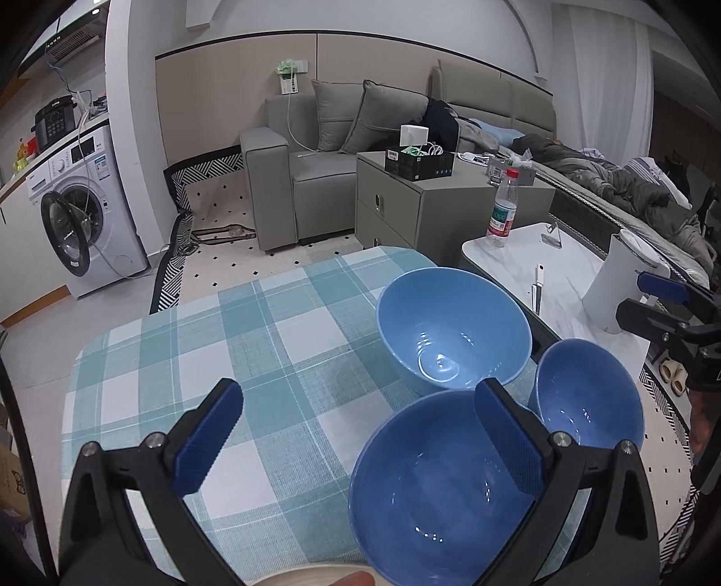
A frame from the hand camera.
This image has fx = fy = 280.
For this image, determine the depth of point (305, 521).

Approximately 190 mm.

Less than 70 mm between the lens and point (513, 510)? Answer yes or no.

no

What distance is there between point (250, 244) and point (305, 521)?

1356 mm or so.

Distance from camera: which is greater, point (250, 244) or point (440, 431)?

Point (250, 244) is the farther one.

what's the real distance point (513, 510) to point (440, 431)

Somewhere around 109 mm.

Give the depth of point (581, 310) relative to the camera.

I'd estimate 523 mm.

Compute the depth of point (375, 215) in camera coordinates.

I'd say 943 mm.

